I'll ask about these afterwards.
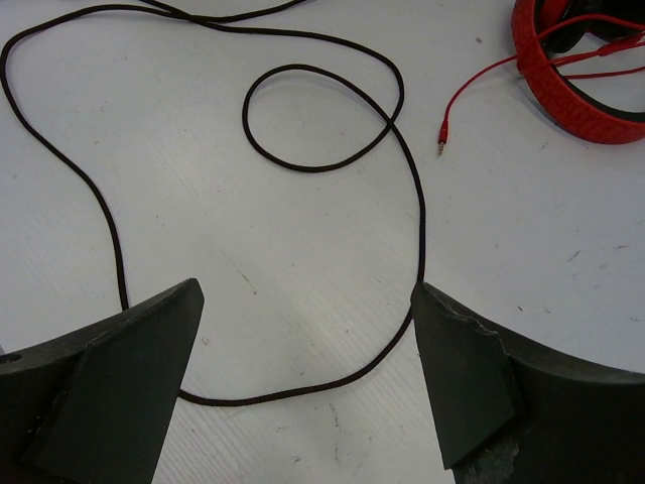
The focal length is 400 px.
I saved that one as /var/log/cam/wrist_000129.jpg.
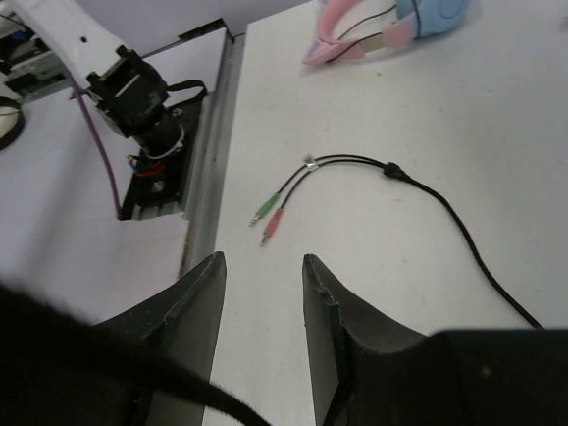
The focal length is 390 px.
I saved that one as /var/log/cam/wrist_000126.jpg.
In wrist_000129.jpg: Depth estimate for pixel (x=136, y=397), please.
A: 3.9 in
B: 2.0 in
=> A
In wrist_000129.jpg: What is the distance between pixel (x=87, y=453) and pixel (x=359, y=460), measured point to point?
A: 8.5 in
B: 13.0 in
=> A
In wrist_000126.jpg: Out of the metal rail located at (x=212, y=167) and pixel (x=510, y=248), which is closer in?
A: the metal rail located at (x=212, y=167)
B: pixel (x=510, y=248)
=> B
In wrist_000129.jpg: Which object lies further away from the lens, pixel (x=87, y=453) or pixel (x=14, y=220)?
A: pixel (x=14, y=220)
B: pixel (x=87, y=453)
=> A
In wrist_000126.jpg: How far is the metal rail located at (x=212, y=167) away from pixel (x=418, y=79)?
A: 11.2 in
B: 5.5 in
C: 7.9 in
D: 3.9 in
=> A
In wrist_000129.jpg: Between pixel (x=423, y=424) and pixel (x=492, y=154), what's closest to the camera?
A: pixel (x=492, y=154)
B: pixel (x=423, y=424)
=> B
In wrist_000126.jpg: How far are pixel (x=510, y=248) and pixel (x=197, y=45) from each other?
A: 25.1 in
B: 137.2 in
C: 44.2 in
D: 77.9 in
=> A
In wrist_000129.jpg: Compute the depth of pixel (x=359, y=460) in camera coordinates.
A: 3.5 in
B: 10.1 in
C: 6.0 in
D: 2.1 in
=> B
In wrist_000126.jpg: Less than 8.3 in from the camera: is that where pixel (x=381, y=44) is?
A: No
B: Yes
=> A
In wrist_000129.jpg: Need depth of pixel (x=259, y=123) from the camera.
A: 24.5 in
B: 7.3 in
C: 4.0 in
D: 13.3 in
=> D
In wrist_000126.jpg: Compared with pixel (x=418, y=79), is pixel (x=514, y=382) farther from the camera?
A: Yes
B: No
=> B
